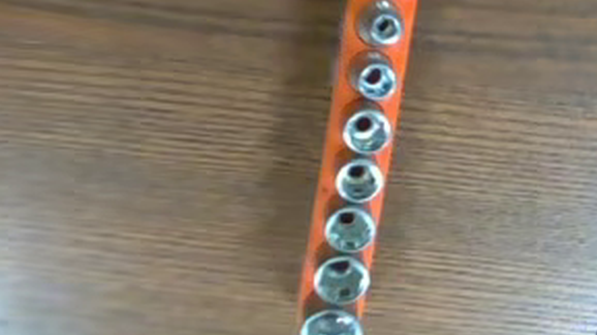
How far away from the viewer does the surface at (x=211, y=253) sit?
Depth: 196 millimeters.
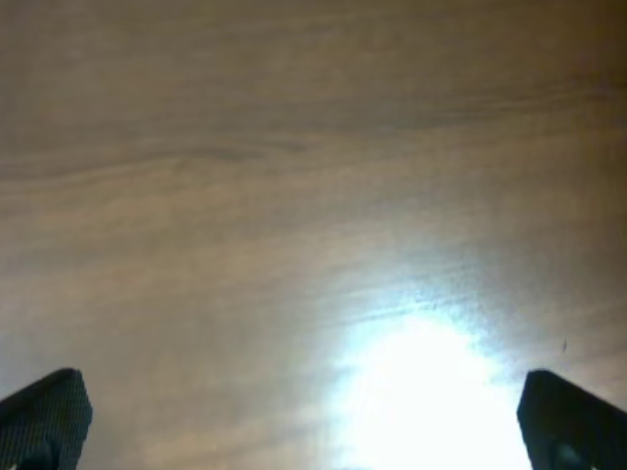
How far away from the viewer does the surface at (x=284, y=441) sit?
Depth: 401 millimeters.
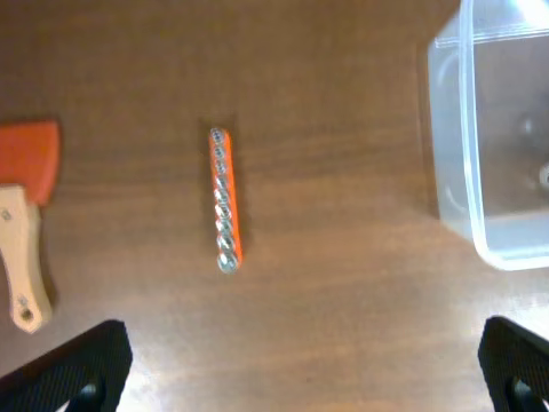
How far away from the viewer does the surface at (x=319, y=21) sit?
Depth: 313 millimeters.
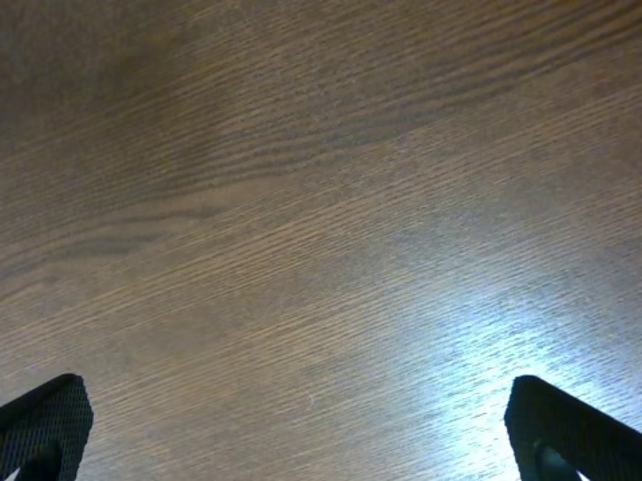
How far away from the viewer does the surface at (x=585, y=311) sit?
Depth: 249 millimeters.
